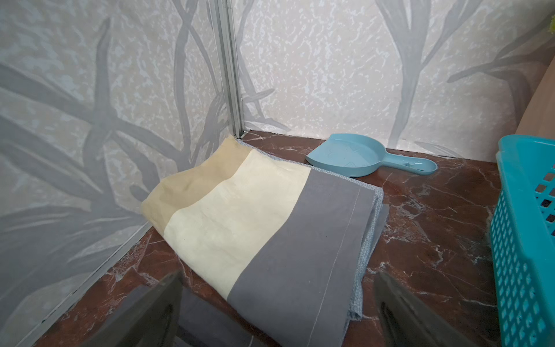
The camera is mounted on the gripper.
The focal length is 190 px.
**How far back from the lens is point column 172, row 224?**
23 cm

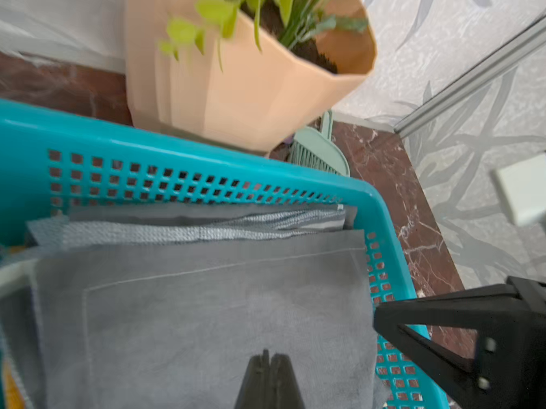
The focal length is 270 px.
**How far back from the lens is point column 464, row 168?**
64 cm

